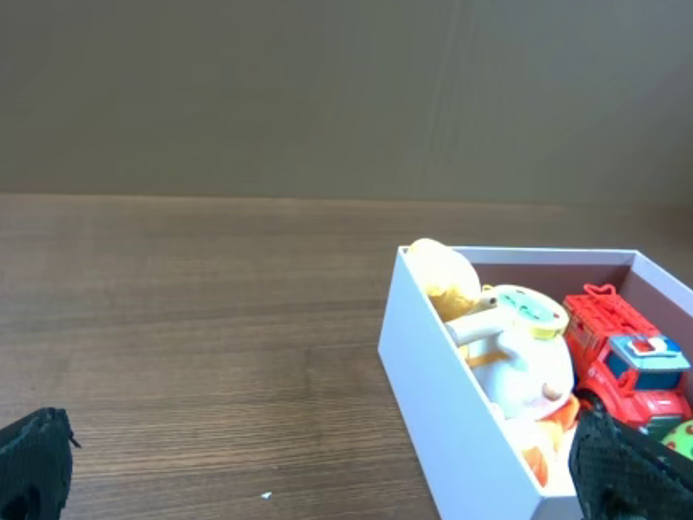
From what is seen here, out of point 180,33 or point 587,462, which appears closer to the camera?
point 587,462

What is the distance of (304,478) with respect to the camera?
291 millimetres

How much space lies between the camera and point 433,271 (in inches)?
12.54

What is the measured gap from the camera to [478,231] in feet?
2.009

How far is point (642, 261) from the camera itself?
0.386 meters

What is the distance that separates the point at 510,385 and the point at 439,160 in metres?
0.390

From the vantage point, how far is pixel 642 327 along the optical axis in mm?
342

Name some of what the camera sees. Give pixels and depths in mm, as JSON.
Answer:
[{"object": "plain brown wall", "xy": [291, 71], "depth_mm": 550}]

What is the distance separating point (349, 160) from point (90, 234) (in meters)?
0.295

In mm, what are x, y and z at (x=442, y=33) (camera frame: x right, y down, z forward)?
(104, -246, 566)

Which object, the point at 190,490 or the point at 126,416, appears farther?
the point at 126,416

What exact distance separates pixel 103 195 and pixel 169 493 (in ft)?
1.307

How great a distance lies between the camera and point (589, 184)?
716 mm

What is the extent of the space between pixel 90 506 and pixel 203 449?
0.206ft

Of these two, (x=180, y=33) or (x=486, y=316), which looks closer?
(x=486, y=316)

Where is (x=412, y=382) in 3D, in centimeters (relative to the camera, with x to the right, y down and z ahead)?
(4.0, 7.4, 32.0)

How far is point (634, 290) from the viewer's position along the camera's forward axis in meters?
0.391

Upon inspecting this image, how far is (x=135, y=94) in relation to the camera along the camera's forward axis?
1.724ft
